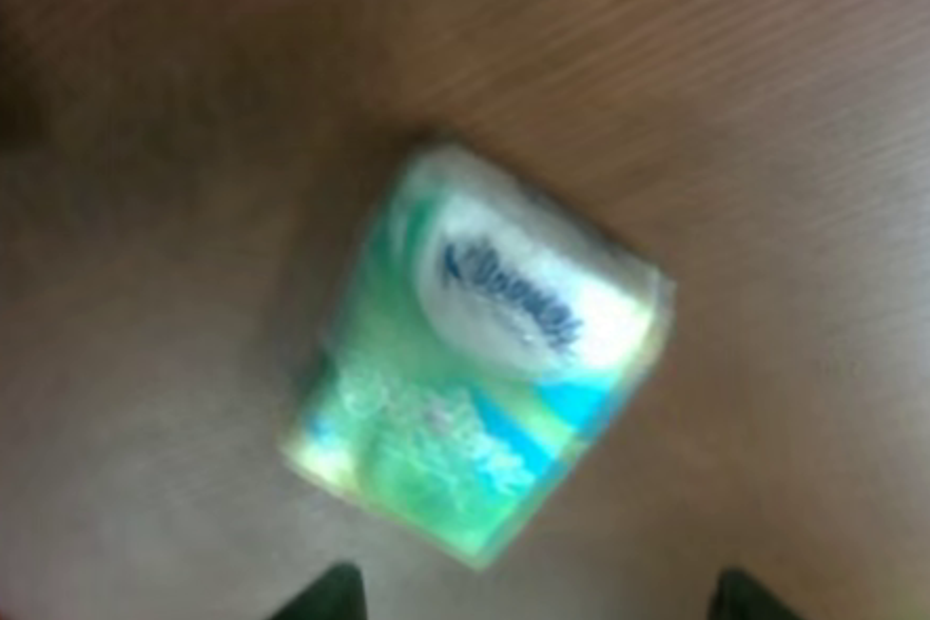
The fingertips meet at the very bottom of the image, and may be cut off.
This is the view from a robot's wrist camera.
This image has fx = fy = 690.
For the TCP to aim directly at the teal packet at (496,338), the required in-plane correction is 0.3 inches left and 0.7 inches up.
